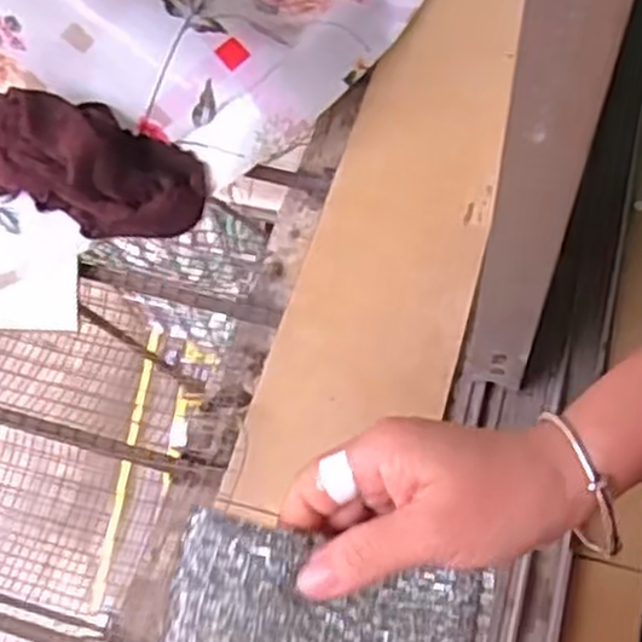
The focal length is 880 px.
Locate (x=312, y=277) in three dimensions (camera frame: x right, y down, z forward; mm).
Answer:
(-5, -30, 586)

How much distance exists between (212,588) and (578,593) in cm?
22.8

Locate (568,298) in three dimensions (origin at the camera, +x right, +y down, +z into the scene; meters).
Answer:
(0.158, -0.015, 0.547)

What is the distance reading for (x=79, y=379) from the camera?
1.942ft

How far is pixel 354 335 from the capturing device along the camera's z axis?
560 mm

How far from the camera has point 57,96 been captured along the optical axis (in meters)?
0.616

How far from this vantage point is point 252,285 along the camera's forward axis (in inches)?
23.90

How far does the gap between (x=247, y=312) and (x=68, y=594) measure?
0.201 meters

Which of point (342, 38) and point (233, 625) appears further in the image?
point (342, 38)

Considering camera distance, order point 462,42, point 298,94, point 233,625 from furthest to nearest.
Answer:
point 462,42 > point 298,94 > point 233,625

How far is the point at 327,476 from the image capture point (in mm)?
361

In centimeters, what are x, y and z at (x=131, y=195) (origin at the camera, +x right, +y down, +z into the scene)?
(-12.8, -8.6, 60.0)

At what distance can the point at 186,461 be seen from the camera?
55.5 centimetres

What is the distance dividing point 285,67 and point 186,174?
0.102 metres

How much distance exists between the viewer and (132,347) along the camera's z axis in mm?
593

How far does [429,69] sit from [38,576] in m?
0.435

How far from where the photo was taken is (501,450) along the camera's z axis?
349mm

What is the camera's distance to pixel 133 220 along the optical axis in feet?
1.957

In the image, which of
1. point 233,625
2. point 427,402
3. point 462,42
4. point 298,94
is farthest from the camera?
point 462,42

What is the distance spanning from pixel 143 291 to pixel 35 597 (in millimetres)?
200

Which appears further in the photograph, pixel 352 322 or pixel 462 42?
pixel 462 42

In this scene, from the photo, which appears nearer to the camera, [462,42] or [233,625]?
[233,625]

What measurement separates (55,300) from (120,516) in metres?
0.149
